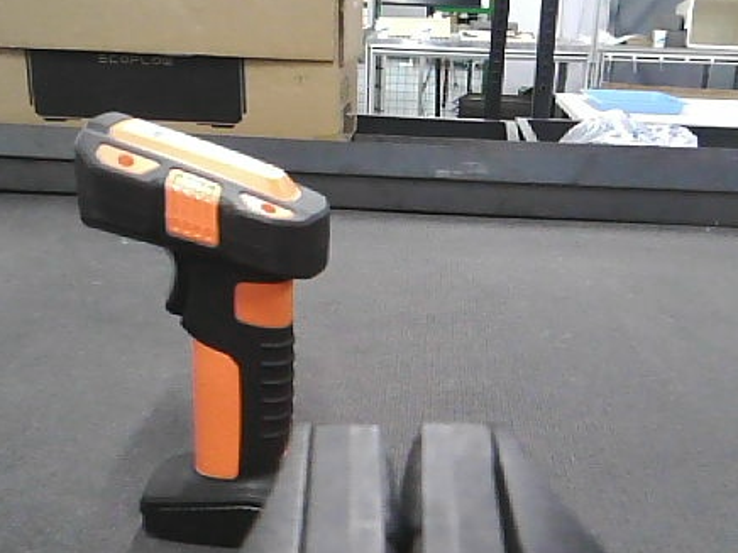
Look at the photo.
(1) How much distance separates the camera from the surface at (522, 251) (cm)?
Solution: 83.0
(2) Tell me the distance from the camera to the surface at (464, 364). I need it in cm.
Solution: 57.8
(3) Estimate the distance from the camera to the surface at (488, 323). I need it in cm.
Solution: 64.9
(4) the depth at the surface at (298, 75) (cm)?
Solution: 97.5
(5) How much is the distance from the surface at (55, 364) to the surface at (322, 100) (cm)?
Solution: 52.1
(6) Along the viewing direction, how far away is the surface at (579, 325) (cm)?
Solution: 64.7
